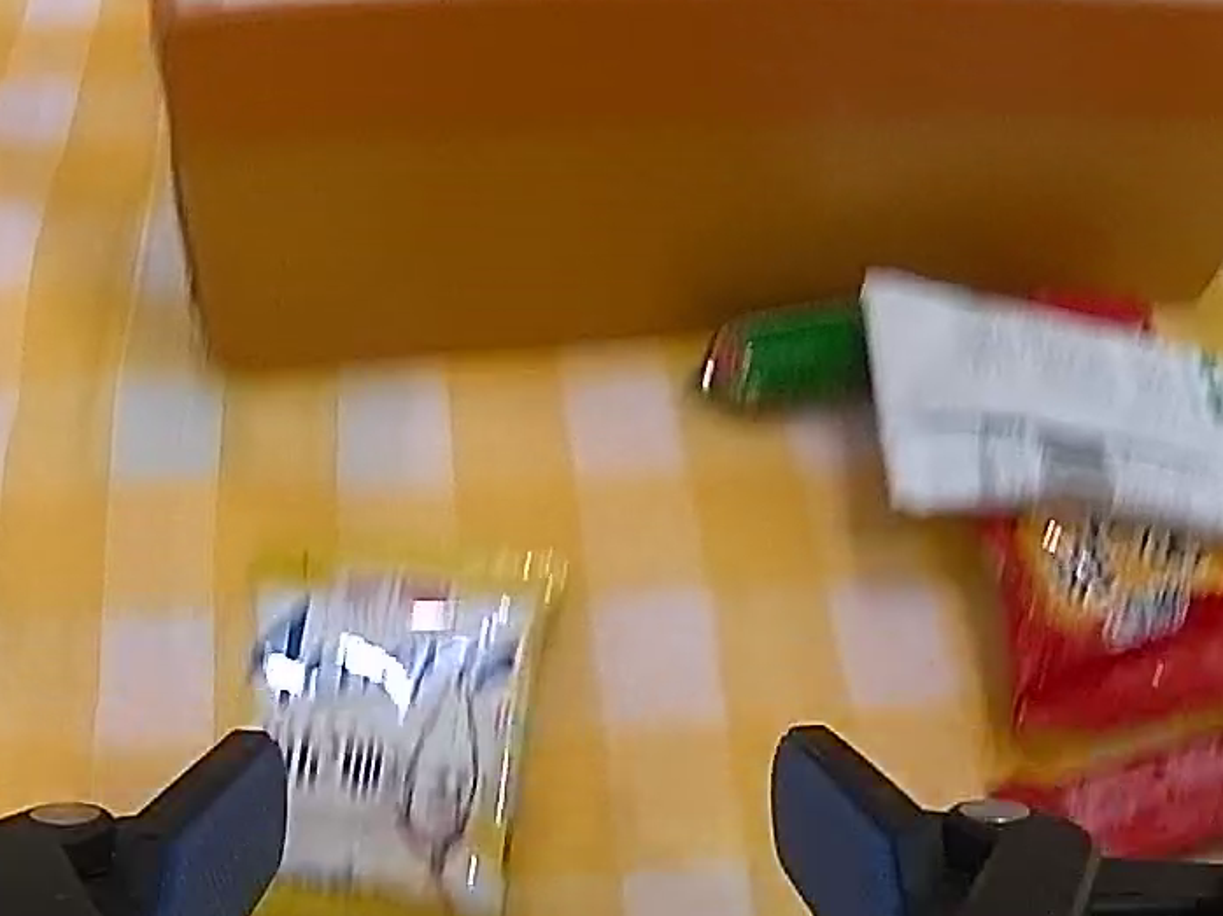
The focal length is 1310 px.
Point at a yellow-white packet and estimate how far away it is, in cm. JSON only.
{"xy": [409, 731], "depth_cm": 25.5}
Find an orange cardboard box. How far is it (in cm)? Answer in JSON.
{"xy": [698, 170], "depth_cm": 28.4}
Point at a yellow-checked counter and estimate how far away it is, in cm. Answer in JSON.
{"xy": [32, 503], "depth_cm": 29.5}
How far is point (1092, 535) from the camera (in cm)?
28.1
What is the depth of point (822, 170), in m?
0.29
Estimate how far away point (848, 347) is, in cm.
31.6
